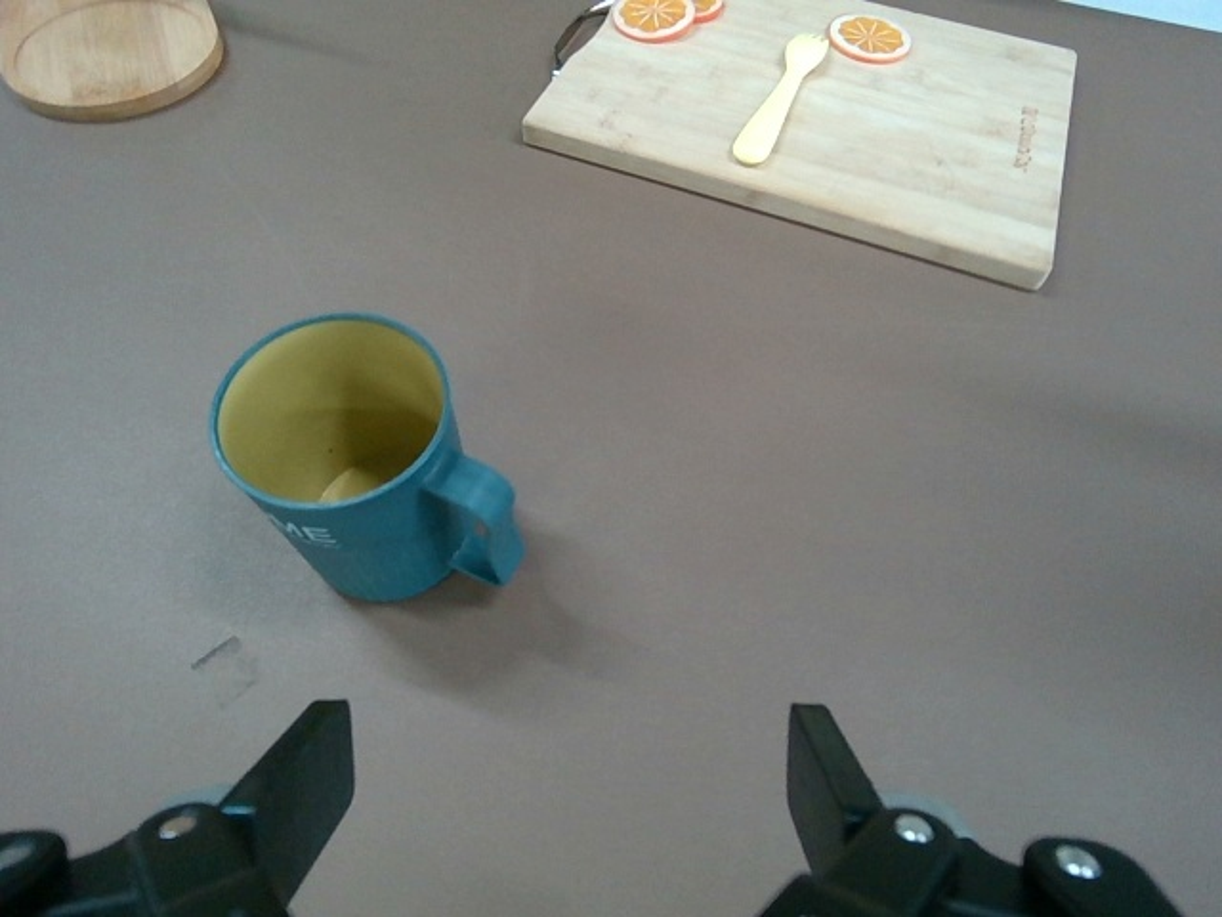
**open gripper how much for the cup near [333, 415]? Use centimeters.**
7.0 cm

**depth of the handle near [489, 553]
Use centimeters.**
27.9 cm

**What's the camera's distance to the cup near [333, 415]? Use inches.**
12.4 in

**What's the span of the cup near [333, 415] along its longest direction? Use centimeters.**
11.8 cm

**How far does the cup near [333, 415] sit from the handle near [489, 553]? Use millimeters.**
98 mm

